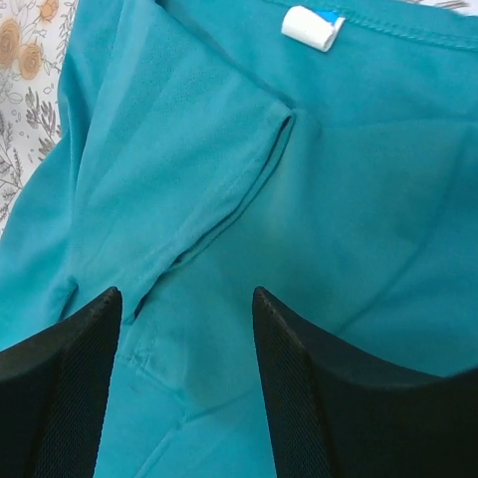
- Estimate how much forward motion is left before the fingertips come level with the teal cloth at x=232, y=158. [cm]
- Along where the gripper points, the separation between its tips and the teal cloth at x=232, y=158 is 6.6 cm.
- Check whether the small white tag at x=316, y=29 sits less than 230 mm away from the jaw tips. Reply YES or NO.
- YES
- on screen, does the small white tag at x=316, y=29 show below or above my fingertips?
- In the image, the small white tag at x=316, y=29 is above the fingertips.
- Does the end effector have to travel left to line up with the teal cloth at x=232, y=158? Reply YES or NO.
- NO
